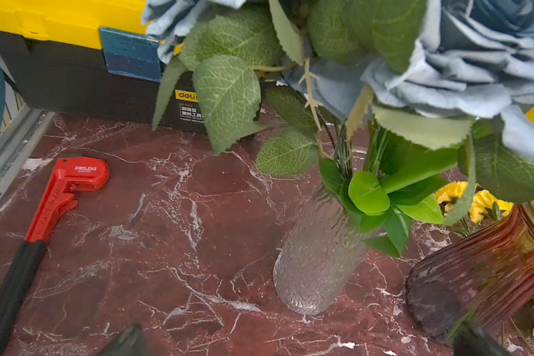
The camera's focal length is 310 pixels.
[request] If this photo were mirrored side-to-side, on which side of centre would the amber ribbed vase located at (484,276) be: left or right?
[reply] left
[request] Does a leftward nudge carry the amber ribbed vase toward the centre or away from the centre of the image?
[reply] toward the centre
